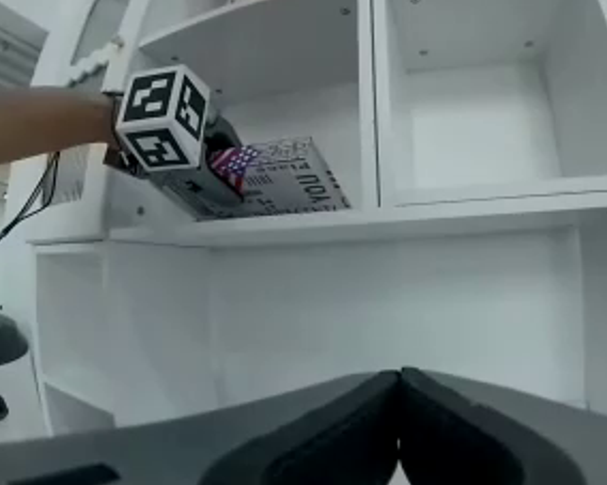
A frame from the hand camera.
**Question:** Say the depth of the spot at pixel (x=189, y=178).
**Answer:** Close to 384 millimetres.

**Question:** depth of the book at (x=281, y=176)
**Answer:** Depth: 395 millimetres.

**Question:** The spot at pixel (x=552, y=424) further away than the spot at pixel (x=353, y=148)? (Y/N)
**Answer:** N

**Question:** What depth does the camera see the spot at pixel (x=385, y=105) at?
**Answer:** Estimated at 303 millimetres.

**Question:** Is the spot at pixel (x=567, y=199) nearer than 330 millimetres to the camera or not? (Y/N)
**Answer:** Y

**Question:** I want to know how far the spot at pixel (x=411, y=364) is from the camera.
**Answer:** Maybe 496 millimetres.

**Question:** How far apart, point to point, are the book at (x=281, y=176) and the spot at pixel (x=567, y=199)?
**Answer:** Around 317 millimetres.

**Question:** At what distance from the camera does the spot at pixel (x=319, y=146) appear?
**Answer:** Roughly 594 millimetres from the viewpoint.

